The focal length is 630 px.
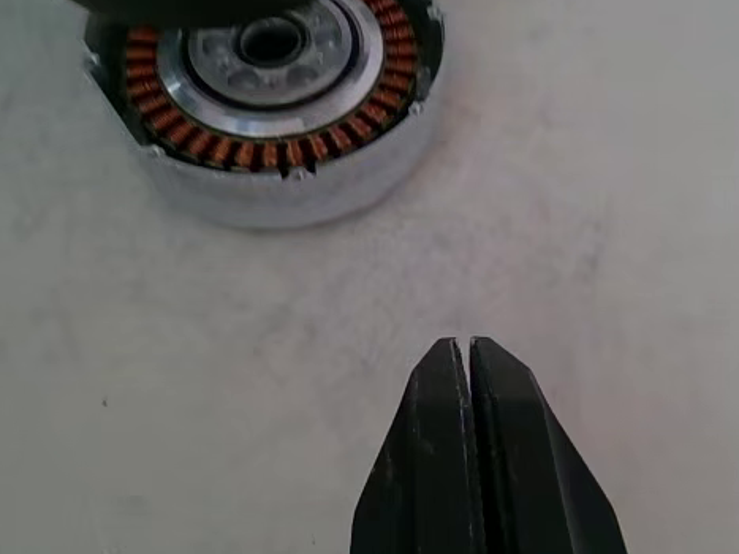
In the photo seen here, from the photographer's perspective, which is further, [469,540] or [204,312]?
[204,312]

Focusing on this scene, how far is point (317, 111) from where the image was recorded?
0.514 feet

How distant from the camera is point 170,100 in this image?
158 millimetres

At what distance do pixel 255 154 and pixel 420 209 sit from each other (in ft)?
0.152

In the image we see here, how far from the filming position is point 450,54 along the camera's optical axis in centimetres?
19.6

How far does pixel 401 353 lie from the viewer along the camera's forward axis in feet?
0.495

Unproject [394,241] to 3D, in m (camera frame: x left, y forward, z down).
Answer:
(-0.007, 0.165, -0.010)

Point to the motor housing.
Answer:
[274, 84]

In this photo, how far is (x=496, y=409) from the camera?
7.6 centimetres

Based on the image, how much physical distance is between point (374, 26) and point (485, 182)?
0.052 m

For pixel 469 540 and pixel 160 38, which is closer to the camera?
pixel 469 540

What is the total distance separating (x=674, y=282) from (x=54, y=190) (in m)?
0.167

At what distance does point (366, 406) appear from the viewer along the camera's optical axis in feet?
0.476

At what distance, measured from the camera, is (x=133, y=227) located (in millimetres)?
164

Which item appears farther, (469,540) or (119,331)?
(119,331)

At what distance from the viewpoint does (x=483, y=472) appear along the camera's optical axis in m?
0.072

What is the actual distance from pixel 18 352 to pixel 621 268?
0.151 m

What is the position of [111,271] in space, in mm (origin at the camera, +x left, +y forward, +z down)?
(64, 158, -2)
